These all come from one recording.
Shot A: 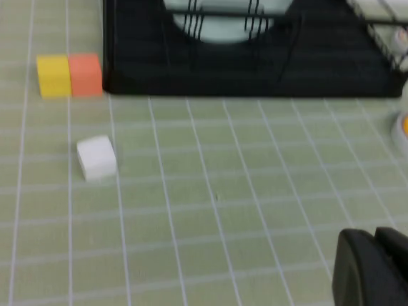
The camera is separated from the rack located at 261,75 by 604 millimetres.
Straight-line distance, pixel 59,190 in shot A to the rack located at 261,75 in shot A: 314 millimetres.
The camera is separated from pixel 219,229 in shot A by 458 millimetres.
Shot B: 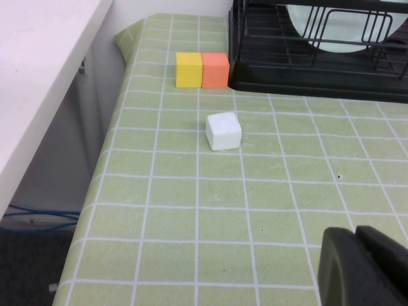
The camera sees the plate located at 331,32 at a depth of 594 millimetres.
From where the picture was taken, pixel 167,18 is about 732 millimetres away.
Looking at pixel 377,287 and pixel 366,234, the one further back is pixel 366,234.
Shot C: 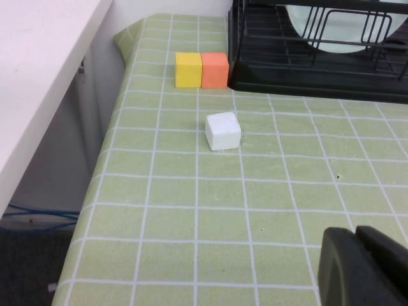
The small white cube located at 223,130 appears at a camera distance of 436 millimetres.
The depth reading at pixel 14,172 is 385 millimetres.
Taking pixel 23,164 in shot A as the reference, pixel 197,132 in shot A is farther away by 77 millimetres.
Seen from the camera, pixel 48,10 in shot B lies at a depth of 644 millimetres.
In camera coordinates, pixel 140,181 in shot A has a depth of 480 millimetres.
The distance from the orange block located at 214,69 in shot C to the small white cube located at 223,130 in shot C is 135 millimetres.
